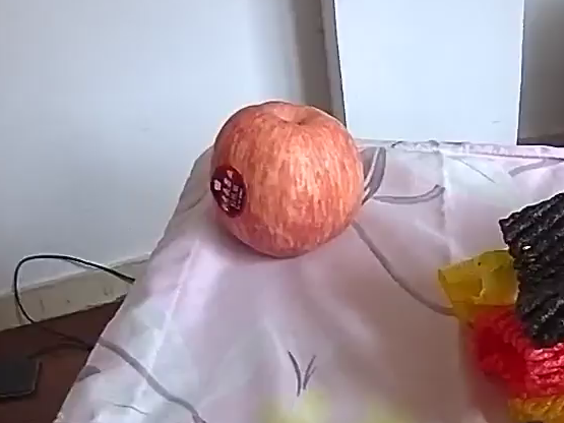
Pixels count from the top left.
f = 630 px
Input: Wider than 6cm? I mean the apple. Write 1 for yes and 0 for no.
Output: 1
Input: Can you tell how far the apple is from the camera? Round it.
Output: About 30cm
